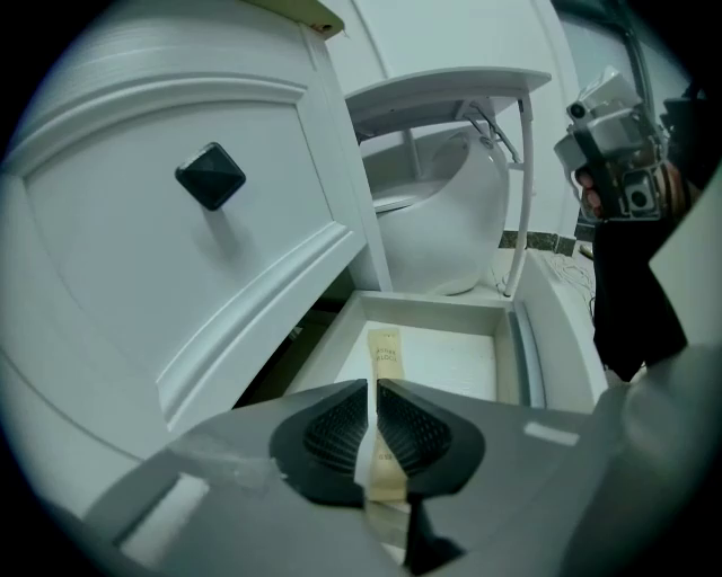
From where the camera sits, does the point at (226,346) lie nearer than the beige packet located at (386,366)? Yes
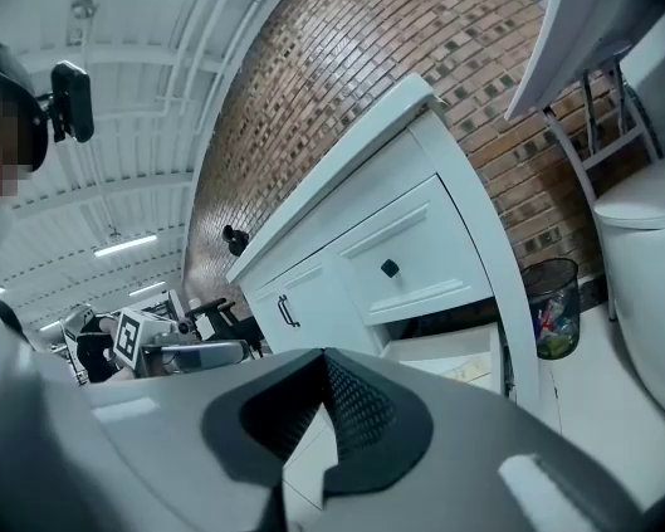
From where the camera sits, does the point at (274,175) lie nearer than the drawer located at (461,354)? No
